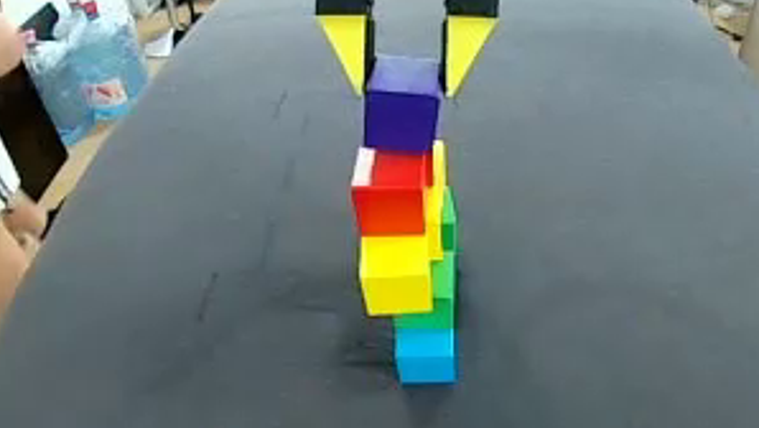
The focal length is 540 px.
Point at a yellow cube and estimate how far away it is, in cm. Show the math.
Location: (393, 261)
Opposite edges: (393, 239), (397, 315)
Apparent size = sqrt((397 - 393)^2 + (315 - 239)^2) = 76 px
Physical size: about 3.5 cm
Distance from the camera = focal length * physical size / apparent size = 540 * 3.5 / 76 = 24.9 cm
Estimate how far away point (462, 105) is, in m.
0.462
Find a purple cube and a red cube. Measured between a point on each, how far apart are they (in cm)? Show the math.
Purple cube: at (406, 95), depth: about 20.7 cm
Red cube: at (388, 182), depth: about 22.6 cm
Gap in the image plane: about 3.4 cm
Depth gap = 22.6 - 20.7 = 1.9 cm
Straight-line distance = sqrt(gap in the image plane^2 + depth gap^2) = sqrt(3.4^2 + 1.9^2) = 3.9 cm
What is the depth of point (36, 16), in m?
1.684
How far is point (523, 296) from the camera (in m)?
0.329
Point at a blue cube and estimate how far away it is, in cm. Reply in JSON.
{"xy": [429, 360], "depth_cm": 27.6}
